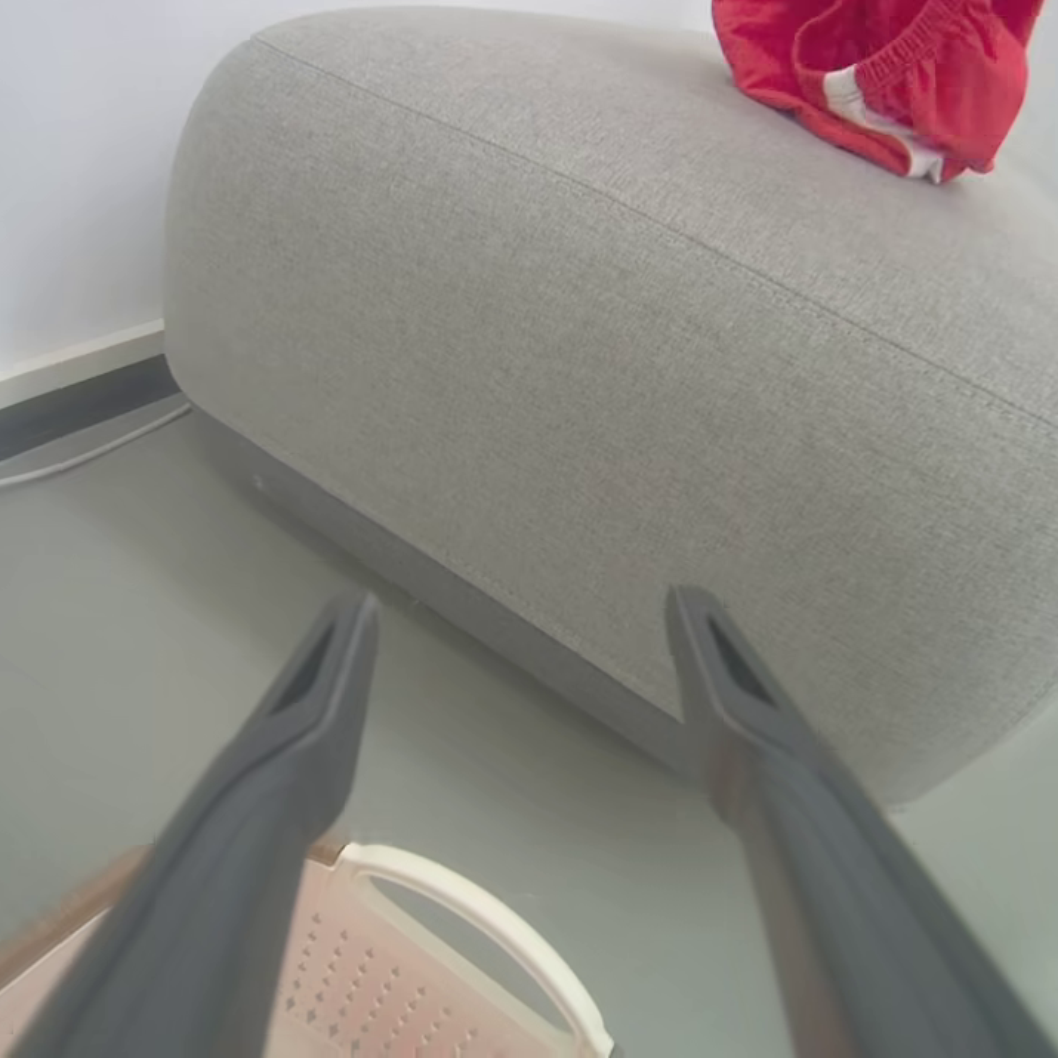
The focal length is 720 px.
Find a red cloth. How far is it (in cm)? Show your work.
Position in the image: (931, 46)
Edge pixels: (739, 86), (1024, 86)
Span in the image = 1024 − 739 = 285 px
Real span ≈ 14.0 cm
Distance = focal length × real span / span in the image = 720 × 14.0 / 285 = 35.4 cm
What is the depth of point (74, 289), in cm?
53.5
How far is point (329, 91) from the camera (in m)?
0.358
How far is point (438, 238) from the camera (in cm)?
34.3
